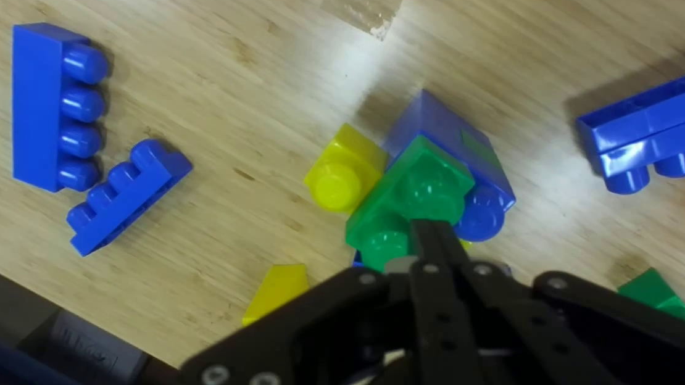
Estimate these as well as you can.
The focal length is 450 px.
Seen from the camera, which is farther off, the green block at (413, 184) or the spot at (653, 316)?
The green block at (413, 184).
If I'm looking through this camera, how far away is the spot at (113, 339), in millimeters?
678 mm.
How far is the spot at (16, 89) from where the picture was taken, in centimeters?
35.2 cm.
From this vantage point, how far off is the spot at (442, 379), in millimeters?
76 mm.
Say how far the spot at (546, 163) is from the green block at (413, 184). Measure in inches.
7.0 in.
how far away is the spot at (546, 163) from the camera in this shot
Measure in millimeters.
323 mm.
